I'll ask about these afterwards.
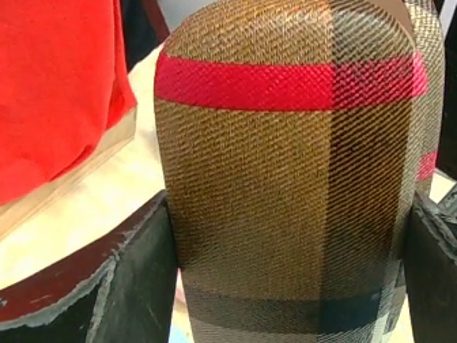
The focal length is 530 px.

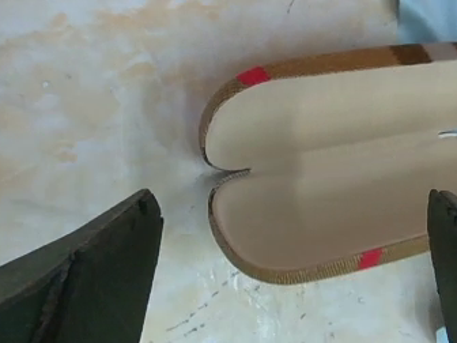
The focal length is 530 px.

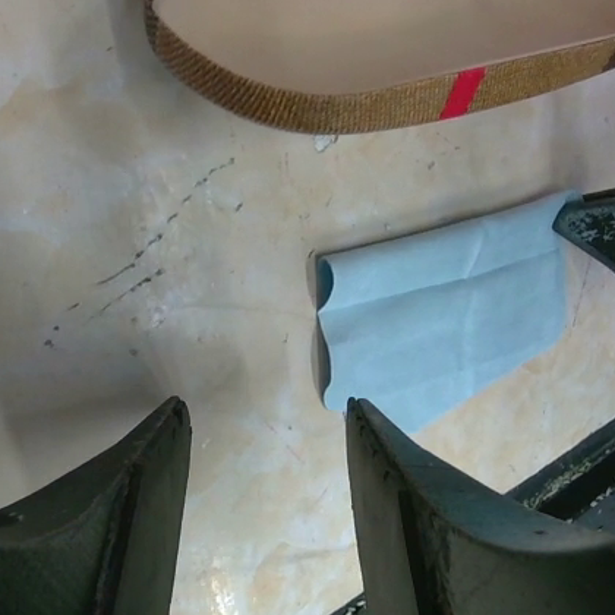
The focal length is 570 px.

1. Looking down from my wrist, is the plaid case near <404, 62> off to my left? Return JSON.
{"answer": false}
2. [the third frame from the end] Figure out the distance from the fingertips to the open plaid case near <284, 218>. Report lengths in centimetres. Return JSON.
{"answer_cm": 3}
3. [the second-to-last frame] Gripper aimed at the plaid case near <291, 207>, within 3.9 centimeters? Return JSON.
{"answer": false}
